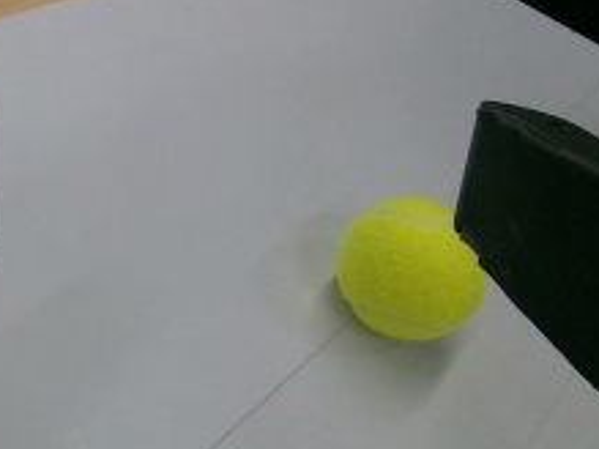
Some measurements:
What's the depth of the spot at (x=581, y=297) in this frame, in cm?
Answer:
Around 8.8 cm.
distance the spot at (x=168, y=422) and the spot at (x=581, y=297)
In cm, please.
Answer:
Around 19.4 cm.
How far is the spot at (x=168, y=422) from where the picture was taken, in cm?
Answer:
Around 24.3 cm.
